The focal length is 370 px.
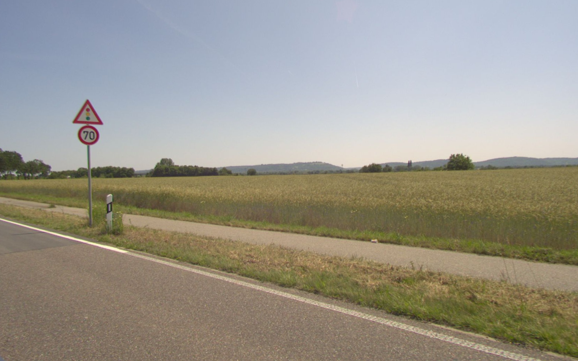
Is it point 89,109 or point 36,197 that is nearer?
point 89,109

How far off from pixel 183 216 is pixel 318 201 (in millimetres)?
6218

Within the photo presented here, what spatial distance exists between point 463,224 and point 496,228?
1.59 m

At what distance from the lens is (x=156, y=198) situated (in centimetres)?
2068

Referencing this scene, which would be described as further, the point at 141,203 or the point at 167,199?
the point at 141,203

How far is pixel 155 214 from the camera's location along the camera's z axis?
1787cm

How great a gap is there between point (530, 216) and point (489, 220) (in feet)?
6.00

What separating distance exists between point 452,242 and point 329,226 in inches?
185

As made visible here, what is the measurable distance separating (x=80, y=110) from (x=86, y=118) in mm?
273

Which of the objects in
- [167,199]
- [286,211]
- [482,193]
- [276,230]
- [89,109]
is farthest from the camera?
[167,199]

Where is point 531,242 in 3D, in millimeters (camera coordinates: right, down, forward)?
(6315, 1578, 9821)

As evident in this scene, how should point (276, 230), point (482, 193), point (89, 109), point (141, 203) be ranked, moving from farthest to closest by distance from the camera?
point (141, 203) → point (482, 193) → point (276, 230) → point (89, 109)

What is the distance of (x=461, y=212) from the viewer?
11.0 metres

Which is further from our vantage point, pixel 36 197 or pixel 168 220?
pixel 36 197

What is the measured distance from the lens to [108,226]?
11399 mm

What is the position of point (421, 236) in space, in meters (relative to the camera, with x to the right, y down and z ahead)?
(3.94, 1.62, 11.20)

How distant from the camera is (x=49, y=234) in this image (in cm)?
986

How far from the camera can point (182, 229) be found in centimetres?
1297

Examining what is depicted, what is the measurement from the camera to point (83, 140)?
10.8 m

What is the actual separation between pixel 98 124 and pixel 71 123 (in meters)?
0.71

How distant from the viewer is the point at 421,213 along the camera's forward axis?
11279 millimetres

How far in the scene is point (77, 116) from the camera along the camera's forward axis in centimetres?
1071

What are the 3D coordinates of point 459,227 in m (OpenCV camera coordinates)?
(4.92, 1.32, 10.83)
